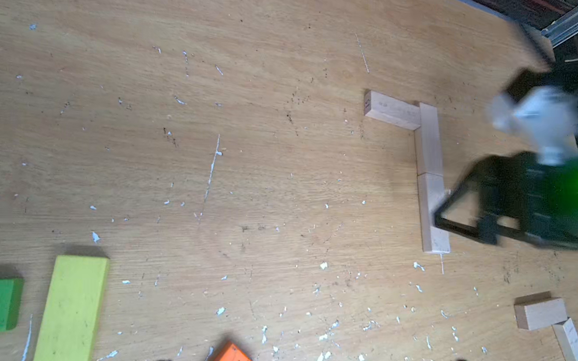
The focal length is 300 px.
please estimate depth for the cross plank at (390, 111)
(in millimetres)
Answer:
Somewhere near 361mm.
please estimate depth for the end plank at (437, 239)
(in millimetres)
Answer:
Somewhere near 332mm.
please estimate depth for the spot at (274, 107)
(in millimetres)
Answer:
Somewhere near 316mm.
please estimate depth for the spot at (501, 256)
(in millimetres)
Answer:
Somewhere near 386mm.
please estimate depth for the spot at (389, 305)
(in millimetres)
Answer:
Somewhere near 301mm.
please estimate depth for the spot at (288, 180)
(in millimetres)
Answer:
Somewhere near 298mm.
